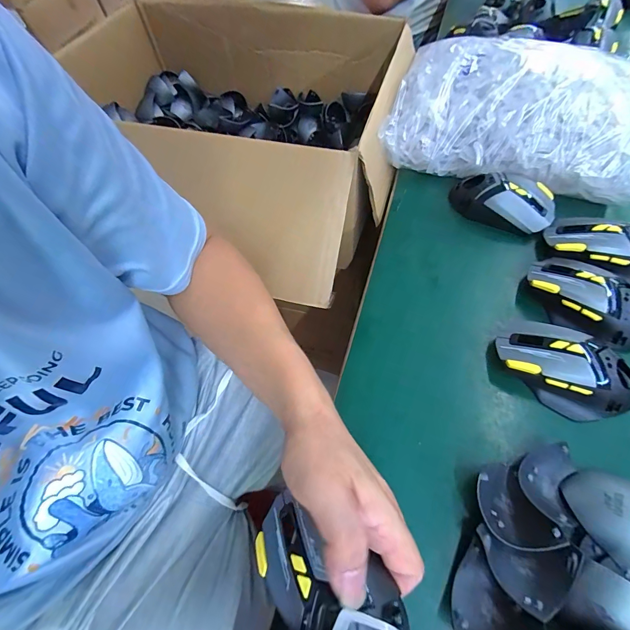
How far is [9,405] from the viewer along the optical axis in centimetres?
23.0

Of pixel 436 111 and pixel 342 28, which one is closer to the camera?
pixel 436 111

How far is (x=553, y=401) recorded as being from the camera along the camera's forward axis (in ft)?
0.968

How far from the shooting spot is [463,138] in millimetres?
428

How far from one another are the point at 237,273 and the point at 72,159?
155 mm

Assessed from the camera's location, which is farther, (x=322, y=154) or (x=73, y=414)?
(x=322, y=154)

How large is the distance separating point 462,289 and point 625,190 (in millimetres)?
216

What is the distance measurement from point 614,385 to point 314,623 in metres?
0.293

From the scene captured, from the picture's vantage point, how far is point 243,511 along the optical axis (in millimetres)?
437

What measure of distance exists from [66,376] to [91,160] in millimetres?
137

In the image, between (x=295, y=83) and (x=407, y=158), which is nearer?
(x=407, y=158)

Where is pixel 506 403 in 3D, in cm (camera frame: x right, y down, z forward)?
(17.6, 8.2, 30.5)

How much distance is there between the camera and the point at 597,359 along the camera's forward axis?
0.280 meters

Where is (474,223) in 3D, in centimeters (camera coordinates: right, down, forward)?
(19.9, -11.3, 41.6)

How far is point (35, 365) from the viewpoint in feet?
0.686

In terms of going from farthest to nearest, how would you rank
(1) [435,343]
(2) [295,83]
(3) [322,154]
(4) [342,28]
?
(2) [295,83] > (4) [342,28] > (3) [322,154] > (1) [435,343]

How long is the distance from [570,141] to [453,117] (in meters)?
0.135

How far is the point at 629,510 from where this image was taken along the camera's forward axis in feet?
0.765

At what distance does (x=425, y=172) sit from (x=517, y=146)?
0.354 ft

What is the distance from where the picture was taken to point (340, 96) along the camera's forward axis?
654mm

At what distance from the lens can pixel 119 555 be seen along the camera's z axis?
34.6 cm

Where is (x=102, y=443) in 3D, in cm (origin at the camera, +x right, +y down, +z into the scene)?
(-18.5, 11.3, 29.9)

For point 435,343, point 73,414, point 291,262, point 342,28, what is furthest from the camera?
point 342,28
